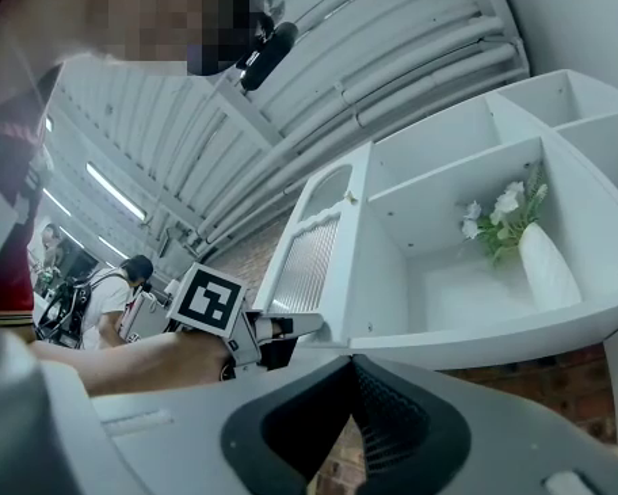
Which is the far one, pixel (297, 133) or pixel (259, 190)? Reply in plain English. Of pixel (297, 133) and pixel (259, 190), the camera is farther from pixel (259, 190).
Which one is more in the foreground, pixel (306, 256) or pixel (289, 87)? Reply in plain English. In the comparison between pixel (306, 256) and pixel (289, 87), the closer to the camera is pixel (306, 256).
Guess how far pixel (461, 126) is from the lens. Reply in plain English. In this image, the depth of pixel (461, 126) is roughly 18.5 inches.
